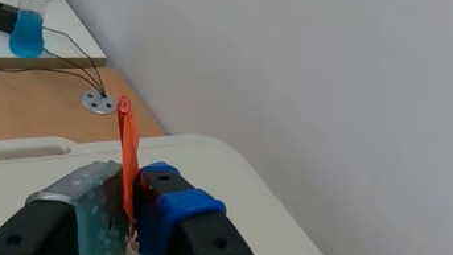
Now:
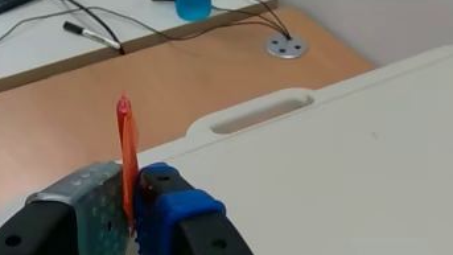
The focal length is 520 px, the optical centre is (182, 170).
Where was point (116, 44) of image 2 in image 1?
out of view
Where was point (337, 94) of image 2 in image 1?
[92, 151]
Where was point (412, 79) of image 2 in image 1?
[157, 153]
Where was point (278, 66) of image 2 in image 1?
[85, 117]
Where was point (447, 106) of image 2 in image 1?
hidden
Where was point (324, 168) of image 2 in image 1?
hidden
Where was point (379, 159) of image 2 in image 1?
hidden
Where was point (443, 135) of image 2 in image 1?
hidden
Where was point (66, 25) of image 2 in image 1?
out of view
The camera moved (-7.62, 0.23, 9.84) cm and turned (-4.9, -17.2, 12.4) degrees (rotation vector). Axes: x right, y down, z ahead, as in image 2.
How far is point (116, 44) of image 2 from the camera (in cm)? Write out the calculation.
In image 1: out of view, so can't triangulate
Depth ≈ 90.6 cm
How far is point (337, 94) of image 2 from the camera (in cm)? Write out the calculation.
In image 1: (92, 151)
Lens distortion: small
Corrected for the turn = (92, 151) rotated by (4.9, 17.2, -12.4) degrees = (241, 109)
Shift in x = 241 - 337 = -96 px
Pixels from centre = 241 - 182 = 59 px
Depth = (focal length × move right - pixels from centre × move ahead) / shift = (520 × (-7.62) - 59 × 9.84) / (-96) = (-3962.4 - 580.56) / (-96) = -4542.96 / (-96) = 47.3 cm
